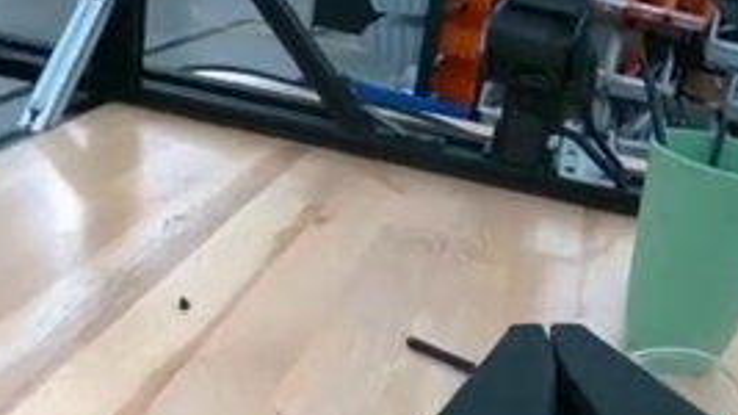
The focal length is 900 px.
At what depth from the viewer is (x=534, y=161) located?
2.472 ft

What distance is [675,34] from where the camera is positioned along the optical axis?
2.194 metres

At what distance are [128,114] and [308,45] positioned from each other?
0.540ft

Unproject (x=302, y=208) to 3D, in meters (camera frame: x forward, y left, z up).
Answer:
(0.647, 0.045, -0.001)

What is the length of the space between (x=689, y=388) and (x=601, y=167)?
296 millimetres

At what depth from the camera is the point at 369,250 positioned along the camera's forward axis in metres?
0.597

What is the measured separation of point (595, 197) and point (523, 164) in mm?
67

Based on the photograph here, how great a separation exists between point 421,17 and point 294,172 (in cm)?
207.7

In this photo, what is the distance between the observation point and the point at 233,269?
54.5 cm

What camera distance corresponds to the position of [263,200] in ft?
2.125

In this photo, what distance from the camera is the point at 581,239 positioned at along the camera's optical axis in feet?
2.184

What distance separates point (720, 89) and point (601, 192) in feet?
5.332

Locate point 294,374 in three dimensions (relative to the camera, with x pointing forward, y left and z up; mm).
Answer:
(448, 35, -82)

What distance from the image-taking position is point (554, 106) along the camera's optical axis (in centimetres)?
73.1

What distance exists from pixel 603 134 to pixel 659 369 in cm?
31.7

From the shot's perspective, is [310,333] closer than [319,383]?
No

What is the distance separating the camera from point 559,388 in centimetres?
8.7

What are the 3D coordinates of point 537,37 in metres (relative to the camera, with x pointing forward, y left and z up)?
(0.694, -0.133, 0.133)

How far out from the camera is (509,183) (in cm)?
74.7
